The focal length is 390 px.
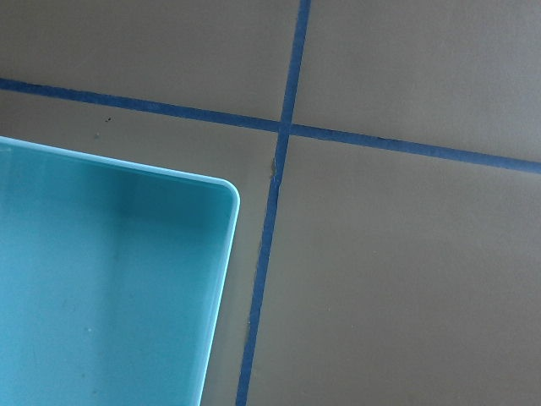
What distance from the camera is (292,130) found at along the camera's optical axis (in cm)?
36.0

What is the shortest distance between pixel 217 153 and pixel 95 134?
4.47 inches

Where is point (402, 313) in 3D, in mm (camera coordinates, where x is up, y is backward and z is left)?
(-105, -368, -124)

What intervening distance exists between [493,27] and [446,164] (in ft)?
0.43

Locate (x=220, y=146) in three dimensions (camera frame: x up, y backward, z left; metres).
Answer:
(0.051, -0.360, 0.047)

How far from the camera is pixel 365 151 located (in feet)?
1.18

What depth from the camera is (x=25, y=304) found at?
36.3 centimetres

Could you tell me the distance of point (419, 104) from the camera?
359 millimetres

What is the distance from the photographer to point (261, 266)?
36.5 centimetres

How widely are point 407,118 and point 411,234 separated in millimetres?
107

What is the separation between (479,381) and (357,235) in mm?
183

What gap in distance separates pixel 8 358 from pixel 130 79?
285mm

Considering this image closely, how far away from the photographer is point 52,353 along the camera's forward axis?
366 mm

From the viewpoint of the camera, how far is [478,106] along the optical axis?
0.36 meters

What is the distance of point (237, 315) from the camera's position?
36.7 centimetres

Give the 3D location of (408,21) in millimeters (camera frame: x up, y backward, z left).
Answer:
(164, -356, -125)

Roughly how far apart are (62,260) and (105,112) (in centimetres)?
14.3

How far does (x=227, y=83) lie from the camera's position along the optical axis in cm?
35.7
